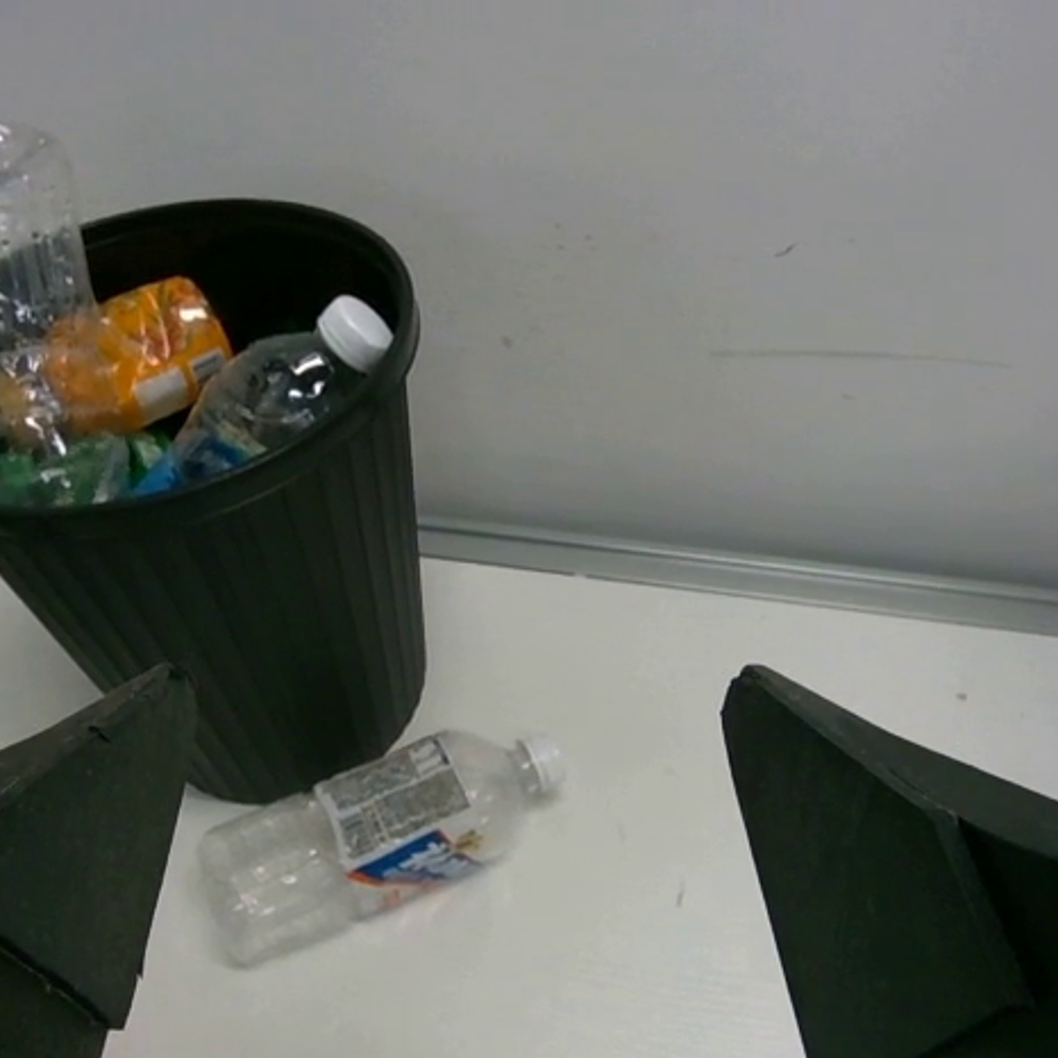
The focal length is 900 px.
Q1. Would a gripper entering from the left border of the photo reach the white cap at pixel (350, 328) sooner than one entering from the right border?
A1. yes

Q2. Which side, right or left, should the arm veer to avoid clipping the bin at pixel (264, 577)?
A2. right

